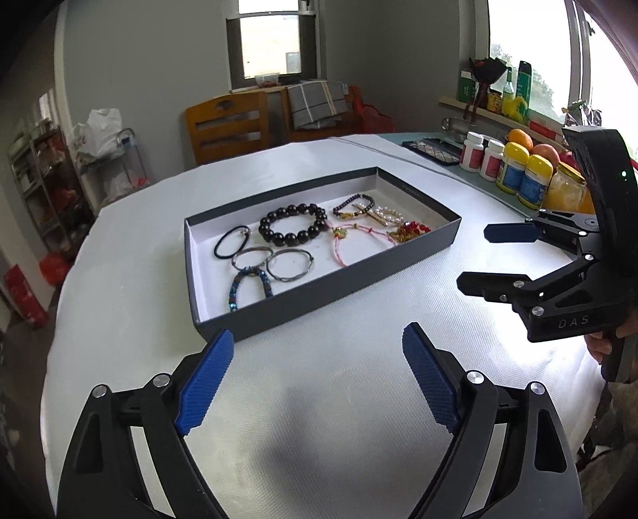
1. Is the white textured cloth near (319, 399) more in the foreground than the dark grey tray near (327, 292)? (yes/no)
yes
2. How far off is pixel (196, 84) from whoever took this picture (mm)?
846
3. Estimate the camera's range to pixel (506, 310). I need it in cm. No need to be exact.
20
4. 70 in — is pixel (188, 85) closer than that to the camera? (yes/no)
yes
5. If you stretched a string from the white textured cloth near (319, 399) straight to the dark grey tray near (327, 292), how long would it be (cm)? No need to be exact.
9
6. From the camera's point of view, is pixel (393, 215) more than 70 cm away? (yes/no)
no
